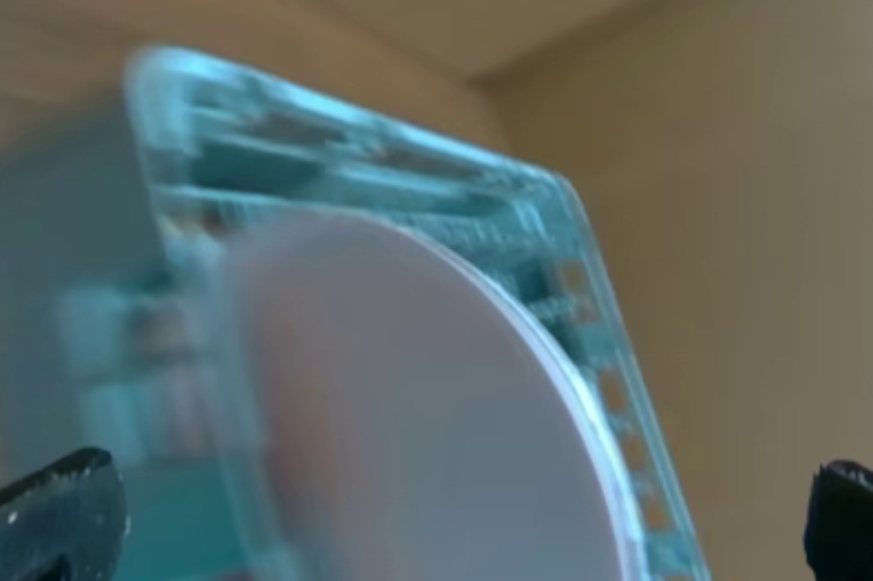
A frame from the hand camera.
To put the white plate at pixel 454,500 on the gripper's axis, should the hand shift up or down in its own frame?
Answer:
down
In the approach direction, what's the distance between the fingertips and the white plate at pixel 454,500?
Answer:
69mm
